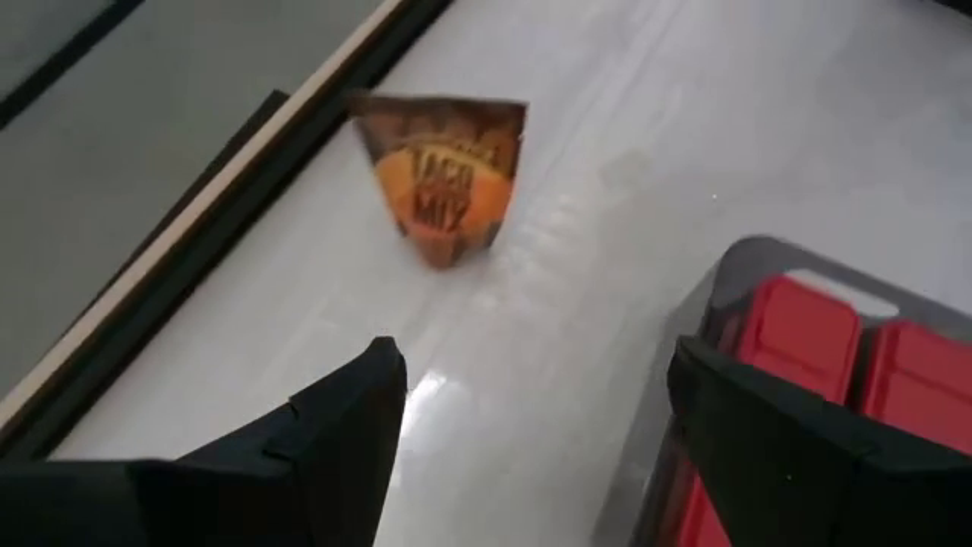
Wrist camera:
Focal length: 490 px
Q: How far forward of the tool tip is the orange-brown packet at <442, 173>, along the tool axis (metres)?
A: 0.144
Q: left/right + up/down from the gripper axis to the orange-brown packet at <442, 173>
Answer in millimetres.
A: left: 34 / up: 22
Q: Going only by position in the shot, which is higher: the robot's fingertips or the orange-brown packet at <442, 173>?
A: the orange-brown packet at <442, 173>
